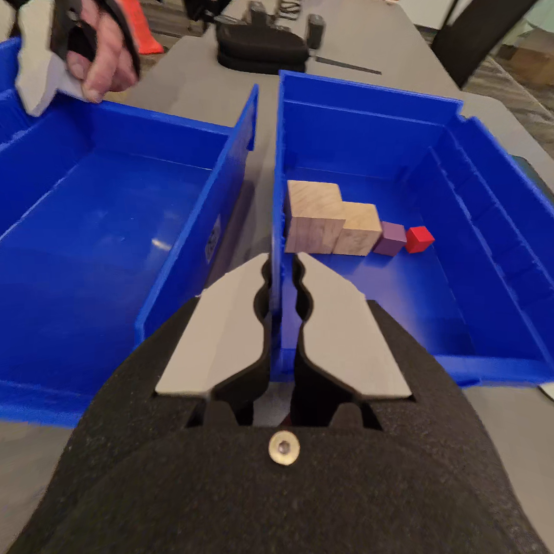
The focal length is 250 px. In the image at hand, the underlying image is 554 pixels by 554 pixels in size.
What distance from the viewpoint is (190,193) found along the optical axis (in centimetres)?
28.5

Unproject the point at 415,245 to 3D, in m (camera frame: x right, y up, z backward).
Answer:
(0.151, 0.034, -0.267)

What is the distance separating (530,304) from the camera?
0.187 meters

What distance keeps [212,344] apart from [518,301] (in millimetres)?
245

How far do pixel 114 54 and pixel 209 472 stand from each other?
0.381 m

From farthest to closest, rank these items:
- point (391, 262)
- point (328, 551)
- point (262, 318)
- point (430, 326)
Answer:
point (391, 262), point (430, 326), point (262, 318), point (328, 551)

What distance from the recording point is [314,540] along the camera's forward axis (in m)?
0.039

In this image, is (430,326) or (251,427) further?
(430,326)

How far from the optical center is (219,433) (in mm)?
51

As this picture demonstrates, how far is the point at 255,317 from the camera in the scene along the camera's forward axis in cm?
8.5

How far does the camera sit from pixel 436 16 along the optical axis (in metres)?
3.492

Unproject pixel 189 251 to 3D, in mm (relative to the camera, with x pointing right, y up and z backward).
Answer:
(-48, 14, -136)

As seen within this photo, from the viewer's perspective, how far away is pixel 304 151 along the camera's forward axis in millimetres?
318

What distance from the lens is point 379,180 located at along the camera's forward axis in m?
0.344

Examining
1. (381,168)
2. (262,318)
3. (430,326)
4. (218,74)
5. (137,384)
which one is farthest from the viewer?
(218,74)

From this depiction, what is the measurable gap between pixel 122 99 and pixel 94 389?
0.418 m

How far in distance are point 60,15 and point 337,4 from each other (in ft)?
4.525

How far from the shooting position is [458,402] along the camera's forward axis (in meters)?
0.061

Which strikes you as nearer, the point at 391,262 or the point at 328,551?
the point at 328,551

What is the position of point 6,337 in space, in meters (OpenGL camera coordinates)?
(-0.194, -0.043, -0.184)

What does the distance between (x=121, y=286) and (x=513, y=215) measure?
340mm

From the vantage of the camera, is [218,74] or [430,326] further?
[218,74]

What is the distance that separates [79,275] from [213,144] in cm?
19.1
